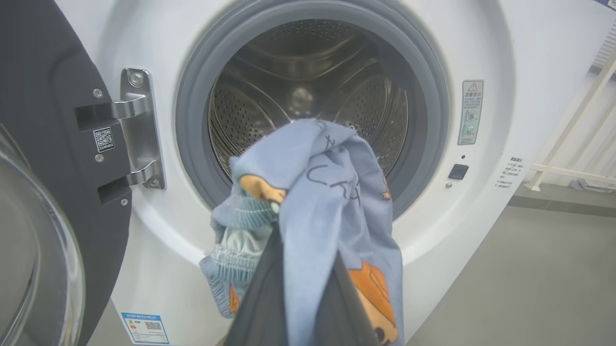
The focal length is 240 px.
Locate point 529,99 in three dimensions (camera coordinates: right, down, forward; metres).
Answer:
(0.251, -0.083, 0.261)

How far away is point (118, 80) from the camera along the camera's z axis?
0.732 feet

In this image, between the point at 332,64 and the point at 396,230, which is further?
the point at 332,64

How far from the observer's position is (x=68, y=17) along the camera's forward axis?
184 millimetres

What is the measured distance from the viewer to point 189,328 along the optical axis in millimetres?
426

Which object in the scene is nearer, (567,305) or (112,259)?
(112,259)

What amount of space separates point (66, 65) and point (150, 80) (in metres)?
0.072

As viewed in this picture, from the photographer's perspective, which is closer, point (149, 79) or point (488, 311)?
point (149, 79)

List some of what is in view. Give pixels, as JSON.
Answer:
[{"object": "cloth", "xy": [327, 192]}]

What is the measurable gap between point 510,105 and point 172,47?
36.4 centimetres

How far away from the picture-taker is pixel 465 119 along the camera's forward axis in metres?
0.285

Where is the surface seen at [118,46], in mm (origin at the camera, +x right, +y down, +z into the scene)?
(-175, -117, 210)

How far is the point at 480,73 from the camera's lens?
256 mm

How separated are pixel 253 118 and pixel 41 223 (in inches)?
17.98

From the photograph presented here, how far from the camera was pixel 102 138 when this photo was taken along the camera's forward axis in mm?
203

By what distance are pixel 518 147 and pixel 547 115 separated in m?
0.047

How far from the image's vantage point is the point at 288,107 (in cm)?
58.7

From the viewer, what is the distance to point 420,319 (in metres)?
0.476
